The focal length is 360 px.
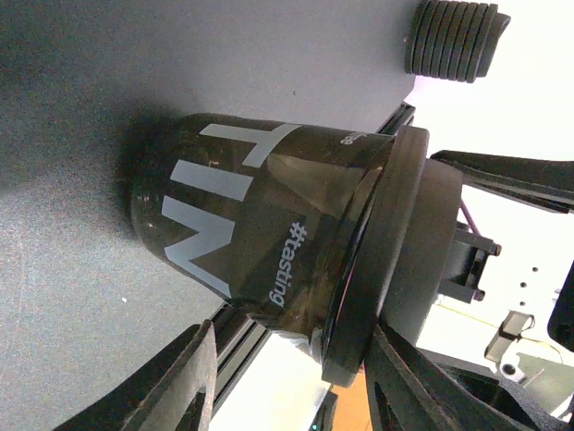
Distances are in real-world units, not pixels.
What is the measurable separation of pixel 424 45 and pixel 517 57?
19.4cm

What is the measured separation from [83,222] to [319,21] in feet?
0.608

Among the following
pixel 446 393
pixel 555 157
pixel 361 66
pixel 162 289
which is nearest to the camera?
pixel 446 393

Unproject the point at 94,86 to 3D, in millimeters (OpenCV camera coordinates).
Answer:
(-62, -41, 117)

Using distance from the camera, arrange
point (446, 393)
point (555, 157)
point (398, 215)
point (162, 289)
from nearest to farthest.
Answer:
point (446, 393) < point (398, 215) < point (162, 289) < point (555, 157)

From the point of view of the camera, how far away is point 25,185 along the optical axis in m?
0.107

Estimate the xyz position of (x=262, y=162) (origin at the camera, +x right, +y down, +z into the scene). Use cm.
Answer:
(-0.7, -1.5, 10.6)

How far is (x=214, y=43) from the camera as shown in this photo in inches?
6.16

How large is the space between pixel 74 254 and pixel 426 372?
0.121 m

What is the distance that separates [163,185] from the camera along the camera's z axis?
12.3 centimetres

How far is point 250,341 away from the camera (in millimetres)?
294

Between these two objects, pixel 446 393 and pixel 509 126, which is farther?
pixel 509 126

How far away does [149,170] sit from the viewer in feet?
0.425

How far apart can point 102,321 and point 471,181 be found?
0.151 meters

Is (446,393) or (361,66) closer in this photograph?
(446,393)

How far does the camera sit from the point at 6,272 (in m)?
0.111

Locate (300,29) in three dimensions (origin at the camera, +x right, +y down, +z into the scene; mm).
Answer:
(8, -109, 214)

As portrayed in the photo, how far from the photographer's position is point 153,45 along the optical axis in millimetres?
131

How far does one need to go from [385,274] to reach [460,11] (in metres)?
0.451

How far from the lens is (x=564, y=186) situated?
100 mm

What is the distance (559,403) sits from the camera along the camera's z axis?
663mm

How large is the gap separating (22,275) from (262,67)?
143 mm

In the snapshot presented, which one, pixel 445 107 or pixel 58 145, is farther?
pixel 445 107
